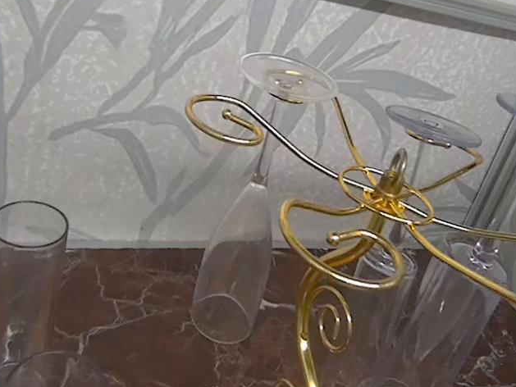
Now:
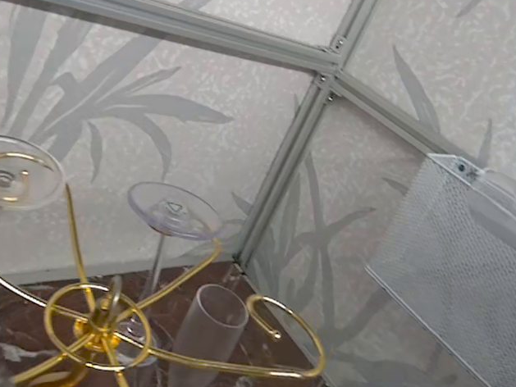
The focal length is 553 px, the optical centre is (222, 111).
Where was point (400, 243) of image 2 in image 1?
out of view
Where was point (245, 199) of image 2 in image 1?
[468, 185]
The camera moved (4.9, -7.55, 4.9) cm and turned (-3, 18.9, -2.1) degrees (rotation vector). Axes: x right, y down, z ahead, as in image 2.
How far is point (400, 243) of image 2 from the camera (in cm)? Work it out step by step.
Match in image 1: out of view, so can't triangulate
Depth by eye ≈ 74.2 cm
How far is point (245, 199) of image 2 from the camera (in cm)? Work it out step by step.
Match in image 1: (468, 185)
Lens distortion: small, but non-square pixels can throw off triangulation
Depth by eye ≈ 102.6 cm
